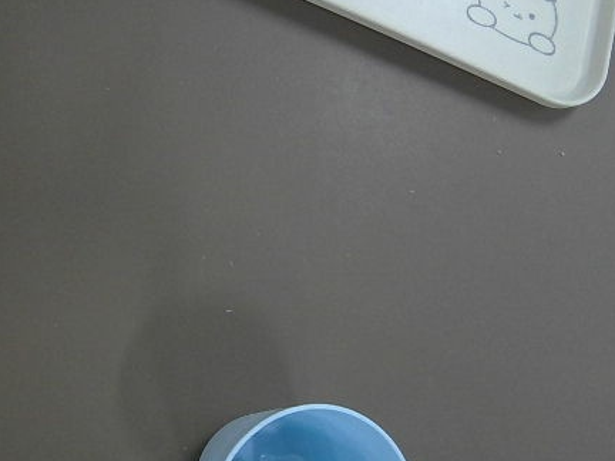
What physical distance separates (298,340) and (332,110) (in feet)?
0.396

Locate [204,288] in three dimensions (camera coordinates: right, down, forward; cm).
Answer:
(-4.9, 2.7, 30.9)

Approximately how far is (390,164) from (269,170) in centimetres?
6.7

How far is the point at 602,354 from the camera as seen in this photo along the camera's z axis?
37.4 cm

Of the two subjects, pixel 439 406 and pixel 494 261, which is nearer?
pixel 439 406

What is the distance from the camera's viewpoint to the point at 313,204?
13.18 inches

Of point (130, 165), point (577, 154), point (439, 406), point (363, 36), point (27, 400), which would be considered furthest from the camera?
point (577, 154)

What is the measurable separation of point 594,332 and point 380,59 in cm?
19.1

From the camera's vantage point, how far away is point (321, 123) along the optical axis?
1.130 feet

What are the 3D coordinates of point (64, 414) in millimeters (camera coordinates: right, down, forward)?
(-105, 80, 278)

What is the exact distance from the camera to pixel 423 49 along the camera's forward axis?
369mm

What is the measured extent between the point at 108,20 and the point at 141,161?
0.234ft

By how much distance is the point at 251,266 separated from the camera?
31.8 centimetres

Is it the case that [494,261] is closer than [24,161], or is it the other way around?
[24,161]

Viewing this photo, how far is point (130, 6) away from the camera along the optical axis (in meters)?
0.323

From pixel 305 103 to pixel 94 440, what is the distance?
192 millimetres

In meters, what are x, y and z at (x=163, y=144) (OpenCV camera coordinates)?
(-0.069, -0.041, 0.315)

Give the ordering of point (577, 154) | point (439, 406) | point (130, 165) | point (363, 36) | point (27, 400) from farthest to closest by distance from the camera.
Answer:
point (577, 154)
point (363, 36)
point (439, 406)
point (130, 165)
point (27, 400)

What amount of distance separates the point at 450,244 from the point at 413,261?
0.024 m

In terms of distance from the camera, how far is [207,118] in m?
0.325

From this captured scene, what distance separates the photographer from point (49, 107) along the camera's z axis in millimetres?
301

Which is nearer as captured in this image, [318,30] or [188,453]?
[188,453]

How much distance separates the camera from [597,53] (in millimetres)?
408
